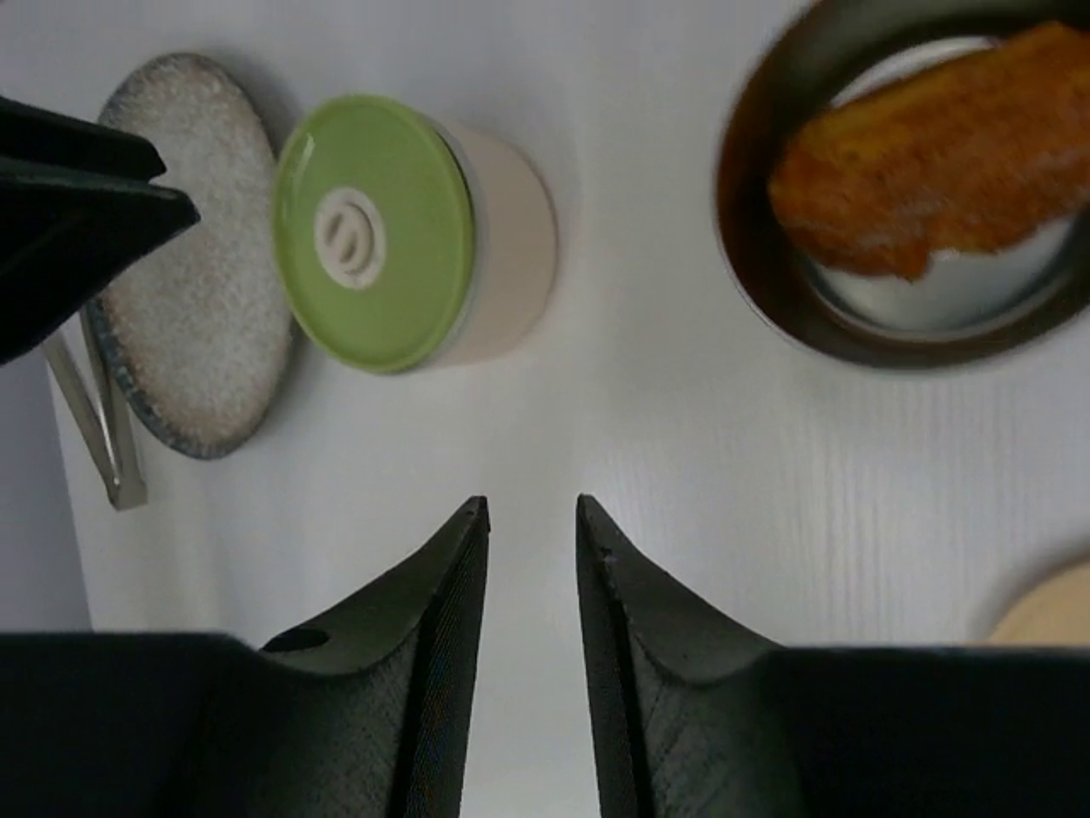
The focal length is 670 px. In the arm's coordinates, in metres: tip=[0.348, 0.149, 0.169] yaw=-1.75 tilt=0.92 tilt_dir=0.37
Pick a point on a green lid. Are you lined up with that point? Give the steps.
Green lid: at (372, 217)
Going straight down, the gripper lands at: (744, 425)
Offset right in the image ≈ -0.140 m
Offset up in the image ≈ 0.085 m
Image right, in the arm's axes = (cos(yaw), sin(yaw)) = (cos(-1.75), sin(-1.75)) = (-0.178, -0.984)
Image up, in the arm's axes = (-sin(yaw), cos(yaw)) = (0.984, -0.178)
Move = offset right * image right + offset up * image up = -0.140 * (-0.178, -0.984) + 0.085 * (0.984, -0.178) = (0.109, 0.123) m
New position = tip + move = (0.348, 0.149) + (0.109, 0.123) = (0.457, 0.272) m
Distance to move = sqrt(0.109^2 + 0.123^2) = 0.164 m
Lined up (within 0.02 m)? 0.164 >= 0.02, so no
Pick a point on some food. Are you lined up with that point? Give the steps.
Food: at (959, 157)
Going straight down, the gripper lands at: (744, 425)
Offset right in the image ≈ 0.073 m
Offset up in the image ≈ 0.086 m
Image right, in the arm's axes = (cos(yaw), sin(yaw)) = (cos(-1.75), sin(-1.75)) = (-0.178, -0.984)
Image up, in the arm's axes = (-sin(yaw), cos(yaw)) = (0.984, -0.178)
Move = offset right * image right + offset up * image up = 0.073 * (-0.178, -0.984) + 0.086 * (0.984, -0.178) = (0.072, -0.087) m
New position = tip + move = (0.348, 0.149) + (0.072, -0.087) = (0.420, 0.062) m
Distance to move = sqrt(0.072^2 + (-0.087)^2) = 0.113 m
Lined up (within 0.02 m)? 0.113 >= 0.02, so no
